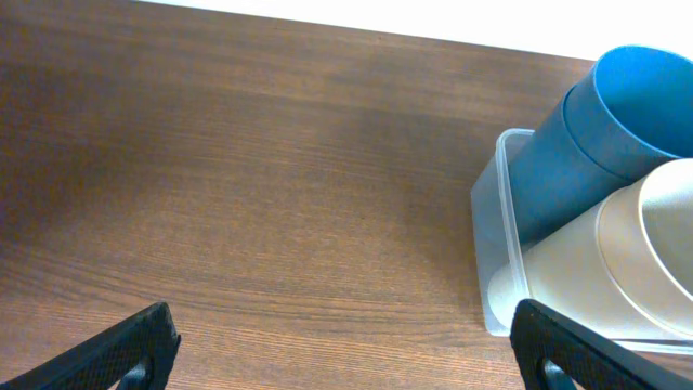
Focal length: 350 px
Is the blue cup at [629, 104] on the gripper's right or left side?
right

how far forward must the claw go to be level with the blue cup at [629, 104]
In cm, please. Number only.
19.0

